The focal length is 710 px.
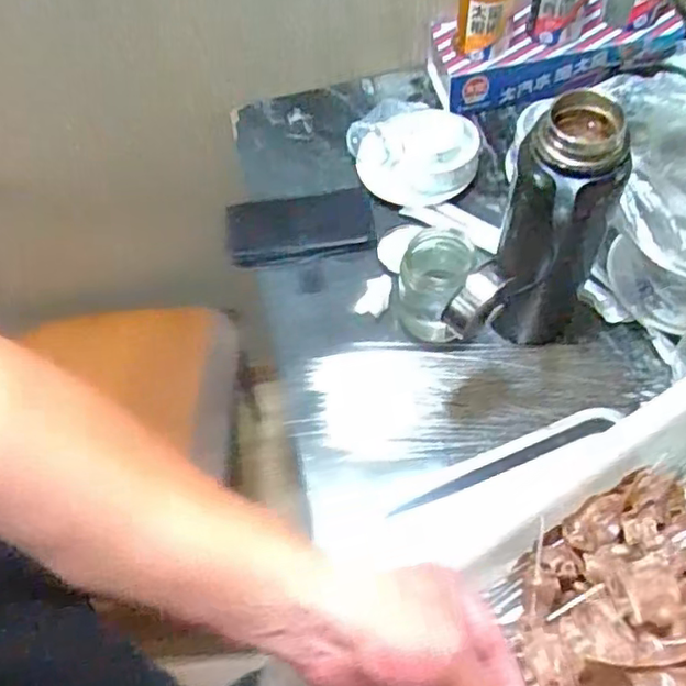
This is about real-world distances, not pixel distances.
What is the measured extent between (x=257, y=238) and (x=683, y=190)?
44.4cm

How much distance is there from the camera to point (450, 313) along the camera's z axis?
57.1cm

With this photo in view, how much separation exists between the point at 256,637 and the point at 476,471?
338 millimetres

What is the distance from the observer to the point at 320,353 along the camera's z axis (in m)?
0.75

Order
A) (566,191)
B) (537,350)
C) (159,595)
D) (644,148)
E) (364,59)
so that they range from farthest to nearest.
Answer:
1. (364,59)
2. (537,350)
3. (644,148)
4. (566,191)
5. (159,595)

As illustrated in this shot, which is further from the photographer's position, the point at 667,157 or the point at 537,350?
the point at 537,350

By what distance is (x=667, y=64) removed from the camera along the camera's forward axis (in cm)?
80.6

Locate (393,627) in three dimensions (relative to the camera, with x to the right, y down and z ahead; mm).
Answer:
(26, 147, 366)

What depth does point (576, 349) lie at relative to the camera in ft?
2.32

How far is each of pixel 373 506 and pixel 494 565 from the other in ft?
0.46

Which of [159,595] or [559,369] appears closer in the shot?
[159,595]

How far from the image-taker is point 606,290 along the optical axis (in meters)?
0.72

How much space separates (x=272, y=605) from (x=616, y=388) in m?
0.45

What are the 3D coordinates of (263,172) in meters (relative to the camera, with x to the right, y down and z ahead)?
(-0.098, -0.210, 0.869)

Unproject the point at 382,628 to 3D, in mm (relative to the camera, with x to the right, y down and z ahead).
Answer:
(20, 147, 365)

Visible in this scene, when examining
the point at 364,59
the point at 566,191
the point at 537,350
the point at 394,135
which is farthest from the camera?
the point at 364,59

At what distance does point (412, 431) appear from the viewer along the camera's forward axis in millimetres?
693

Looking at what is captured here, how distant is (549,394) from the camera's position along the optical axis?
685mm

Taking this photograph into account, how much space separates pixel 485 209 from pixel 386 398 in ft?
0.90

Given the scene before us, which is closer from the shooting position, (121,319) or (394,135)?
(394,135)

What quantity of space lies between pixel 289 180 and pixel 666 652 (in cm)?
62.5

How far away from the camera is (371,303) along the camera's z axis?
0.75 m

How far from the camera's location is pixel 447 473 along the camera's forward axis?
0.67m
